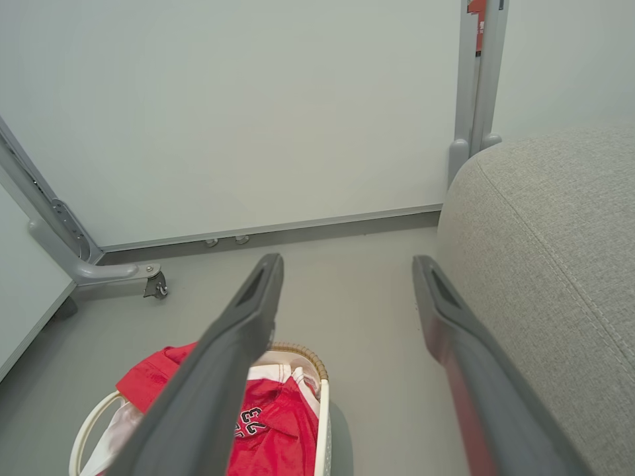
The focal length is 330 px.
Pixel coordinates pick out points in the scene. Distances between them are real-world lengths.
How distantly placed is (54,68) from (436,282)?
0.910m

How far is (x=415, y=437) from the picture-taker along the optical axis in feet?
1.563

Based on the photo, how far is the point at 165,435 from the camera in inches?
2.27

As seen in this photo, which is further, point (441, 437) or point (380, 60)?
point (380, 60)

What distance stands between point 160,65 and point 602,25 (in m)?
0.858

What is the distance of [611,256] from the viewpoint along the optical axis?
23.5 centimetres

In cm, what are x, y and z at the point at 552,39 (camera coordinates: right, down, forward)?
(44.9, -38.1, 60.0)

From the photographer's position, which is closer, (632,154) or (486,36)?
(632,154)

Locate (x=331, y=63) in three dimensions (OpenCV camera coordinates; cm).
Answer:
(3.0, -34.4, 66.1)

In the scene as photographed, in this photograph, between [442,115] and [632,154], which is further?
[442,115]

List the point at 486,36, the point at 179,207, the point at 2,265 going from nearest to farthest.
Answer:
the point at 486,36 < the point at 2,265 < the point at 179,207

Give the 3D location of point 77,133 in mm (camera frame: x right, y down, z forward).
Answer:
(-553, -242, 783)

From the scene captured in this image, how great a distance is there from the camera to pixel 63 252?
82.4cm

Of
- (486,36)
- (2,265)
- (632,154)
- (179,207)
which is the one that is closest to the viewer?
(632,154)

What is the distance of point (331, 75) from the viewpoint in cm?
67.4

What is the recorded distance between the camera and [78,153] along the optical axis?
2.669ft

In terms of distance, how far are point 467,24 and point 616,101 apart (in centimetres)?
37.4

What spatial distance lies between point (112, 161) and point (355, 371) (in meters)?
0.752

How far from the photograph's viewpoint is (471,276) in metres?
0.374

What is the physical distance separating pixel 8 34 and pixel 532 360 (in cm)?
102.3

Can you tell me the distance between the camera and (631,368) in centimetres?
18.1

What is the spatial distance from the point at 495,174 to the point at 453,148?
1.221 ft

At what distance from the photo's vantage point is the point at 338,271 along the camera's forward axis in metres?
0.826
